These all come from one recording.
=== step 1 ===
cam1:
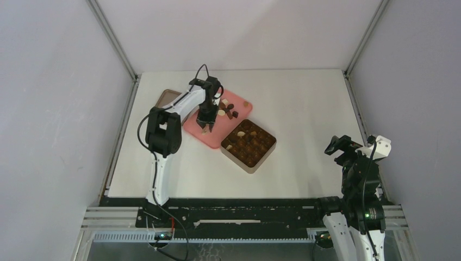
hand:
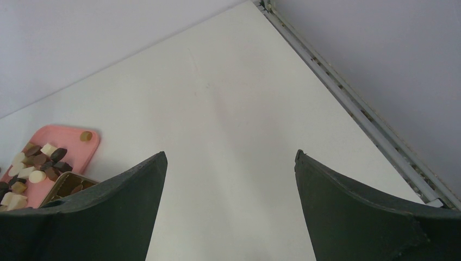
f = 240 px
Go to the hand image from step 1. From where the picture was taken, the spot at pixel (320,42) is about 21.0 inches away.
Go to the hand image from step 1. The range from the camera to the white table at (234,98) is 19.7 inches.
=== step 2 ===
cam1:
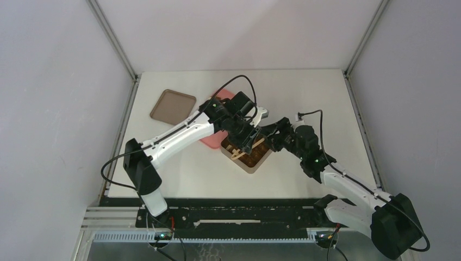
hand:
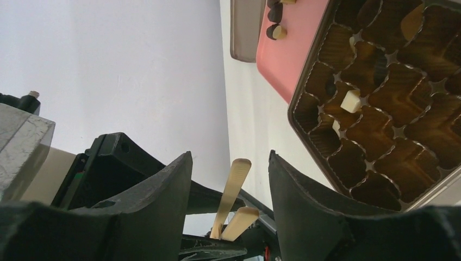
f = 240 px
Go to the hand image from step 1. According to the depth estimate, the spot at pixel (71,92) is 26.4 inches from the camera.
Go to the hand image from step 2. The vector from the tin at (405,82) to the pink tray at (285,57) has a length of 10.0 inches.
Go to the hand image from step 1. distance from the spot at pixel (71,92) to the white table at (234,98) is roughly 19.7 inches
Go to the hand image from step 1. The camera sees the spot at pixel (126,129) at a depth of 21.1 inches.
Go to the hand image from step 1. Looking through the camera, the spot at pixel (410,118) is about 14.8 inches away.
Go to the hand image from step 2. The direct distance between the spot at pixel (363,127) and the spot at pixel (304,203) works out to 7.7 inches.
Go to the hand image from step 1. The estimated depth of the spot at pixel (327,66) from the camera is 20.8 inches.
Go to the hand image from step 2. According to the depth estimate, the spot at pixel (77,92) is 27.1 inches from the camera.
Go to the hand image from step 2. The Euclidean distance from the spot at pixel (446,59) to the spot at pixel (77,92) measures 31.7 inches.
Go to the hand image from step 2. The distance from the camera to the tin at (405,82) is 7.5 inches.
